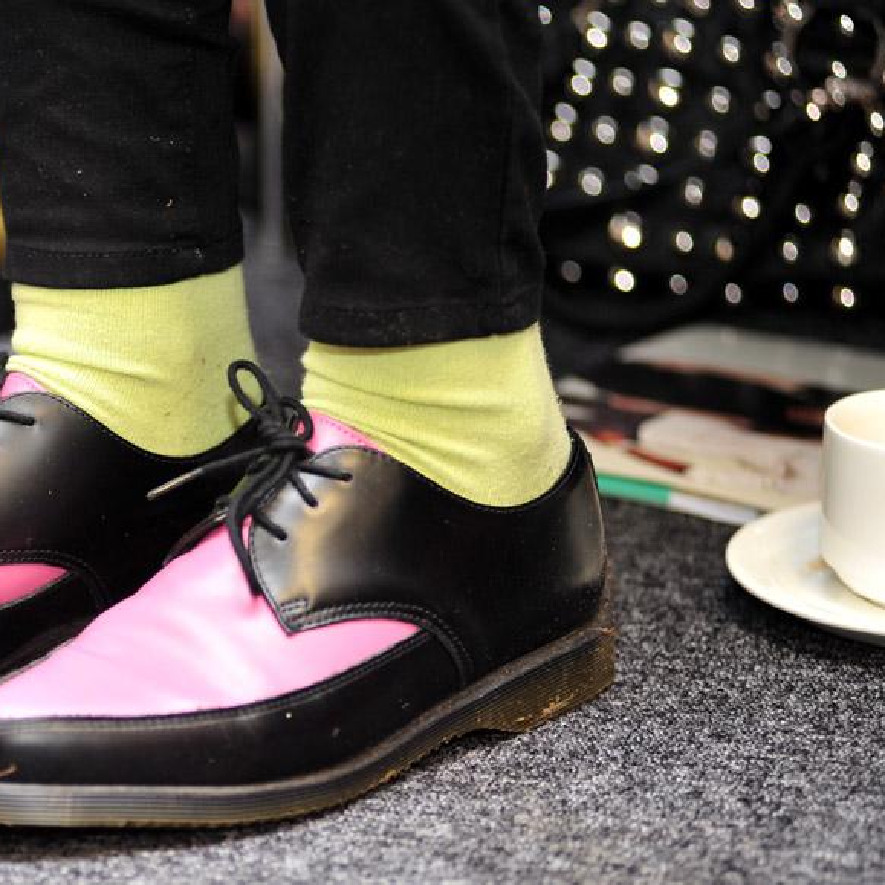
please estimate depth for the yellow sock at (x=451, y=410)
Report lengths in m. Roughly is fine. -> 0.78
